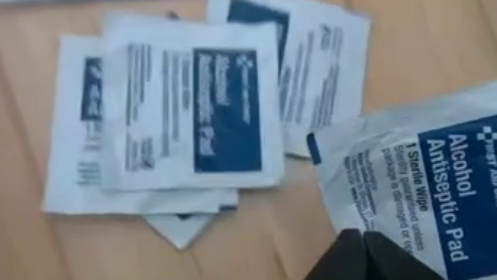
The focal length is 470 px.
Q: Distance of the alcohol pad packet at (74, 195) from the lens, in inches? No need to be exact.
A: About 5 inches.
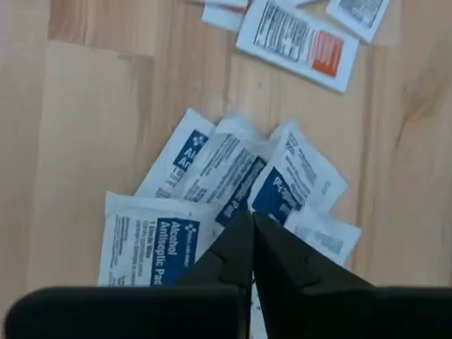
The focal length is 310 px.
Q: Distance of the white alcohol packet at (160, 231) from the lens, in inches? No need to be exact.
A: About 5 inches.
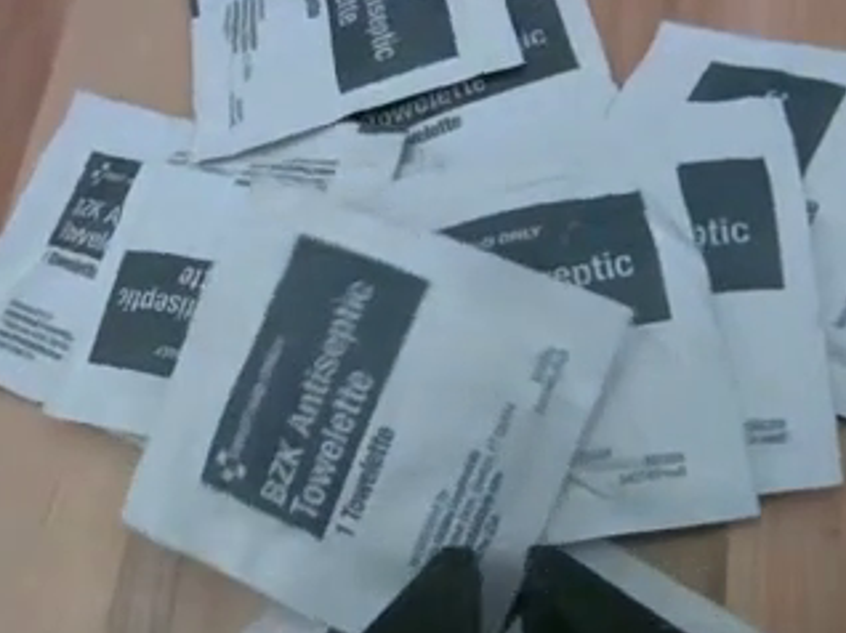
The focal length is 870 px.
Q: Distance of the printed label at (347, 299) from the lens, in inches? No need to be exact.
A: About 5 inches.
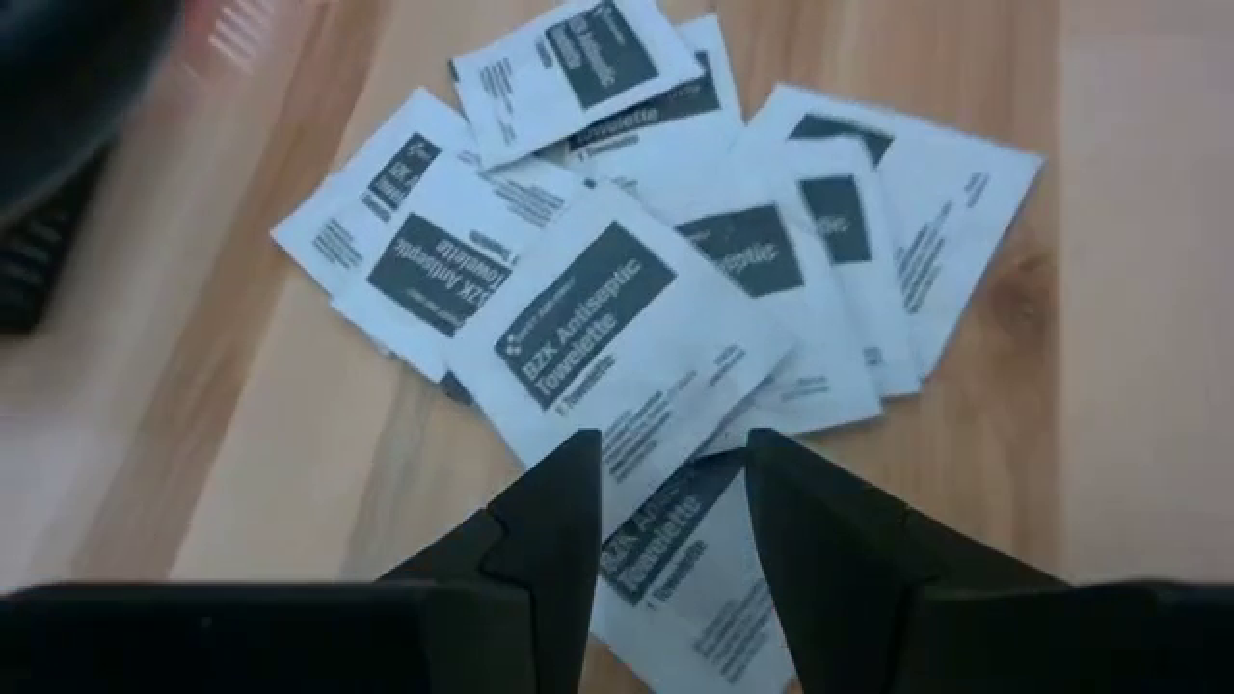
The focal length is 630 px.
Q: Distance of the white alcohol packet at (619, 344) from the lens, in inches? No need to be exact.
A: About 5 inches.
